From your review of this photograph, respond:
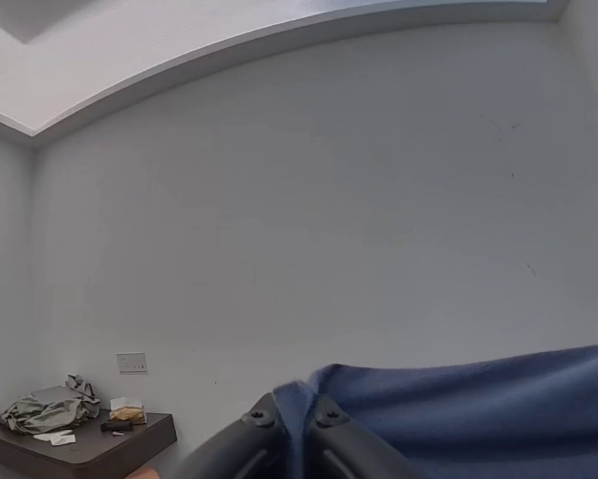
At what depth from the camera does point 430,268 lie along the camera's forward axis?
4.105 feet

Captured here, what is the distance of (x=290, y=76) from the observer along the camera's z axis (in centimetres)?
148.6

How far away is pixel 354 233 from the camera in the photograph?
1328 millimetres

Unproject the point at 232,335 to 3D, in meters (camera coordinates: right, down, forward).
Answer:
(-0.278, 0.402, 1.369)

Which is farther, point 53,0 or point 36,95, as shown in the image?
point 36,95

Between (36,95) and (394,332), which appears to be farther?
(36,95)

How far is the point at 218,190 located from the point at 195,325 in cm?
59.9

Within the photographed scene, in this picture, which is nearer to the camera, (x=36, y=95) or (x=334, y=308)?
(x=334, y=308)

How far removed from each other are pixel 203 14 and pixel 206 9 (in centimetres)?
3.6

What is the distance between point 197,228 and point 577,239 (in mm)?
1664

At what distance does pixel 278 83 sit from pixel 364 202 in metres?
0.70

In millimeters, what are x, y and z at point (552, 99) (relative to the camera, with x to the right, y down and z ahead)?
(1186, -665, 1229)

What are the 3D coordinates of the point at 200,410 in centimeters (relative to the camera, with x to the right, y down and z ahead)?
(-43.6, 75.9, 134.9)

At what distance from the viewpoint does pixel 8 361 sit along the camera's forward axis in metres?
1.35

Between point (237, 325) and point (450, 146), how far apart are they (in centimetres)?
115.7

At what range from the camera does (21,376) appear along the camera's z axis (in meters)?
1.41

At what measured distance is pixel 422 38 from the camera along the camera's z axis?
138.9 centimetres

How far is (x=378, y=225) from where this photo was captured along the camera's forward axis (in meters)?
1.31

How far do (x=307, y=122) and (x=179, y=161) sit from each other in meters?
0.63

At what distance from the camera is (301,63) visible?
1.49 meters

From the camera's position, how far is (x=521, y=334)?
1.14 m
